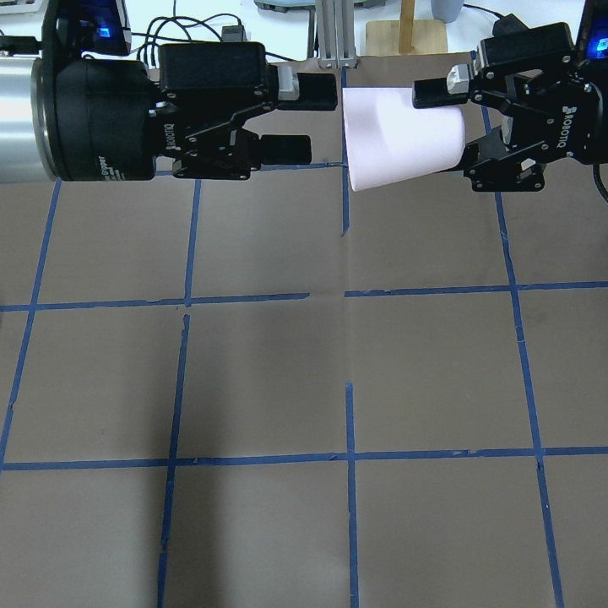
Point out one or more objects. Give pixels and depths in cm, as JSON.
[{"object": "wooden mug tree stand", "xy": [404, 35], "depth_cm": 114.1}, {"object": "aluminium frame post", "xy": [335, 19], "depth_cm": 97.2}, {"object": "blue cup on desk", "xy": [444, 11], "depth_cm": 117.9}]
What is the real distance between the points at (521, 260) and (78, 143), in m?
0.70
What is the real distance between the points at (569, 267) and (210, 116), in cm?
67.1
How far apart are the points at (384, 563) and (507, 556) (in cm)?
15.0
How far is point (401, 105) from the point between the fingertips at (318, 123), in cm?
6.1
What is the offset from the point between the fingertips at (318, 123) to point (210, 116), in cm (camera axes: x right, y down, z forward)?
-6.6, 0.9, -4.5
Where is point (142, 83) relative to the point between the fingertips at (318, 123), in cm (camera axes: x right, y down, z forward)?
-10.3, -0.6, -5.9
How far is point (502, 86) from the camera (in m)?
0.41
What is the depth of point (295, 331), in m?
0.86
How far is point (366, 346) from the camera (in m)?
0.85
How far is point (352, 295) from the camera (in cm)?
88.0
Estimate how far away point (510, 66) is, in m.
0.39
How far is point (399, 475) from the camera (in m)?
0.77
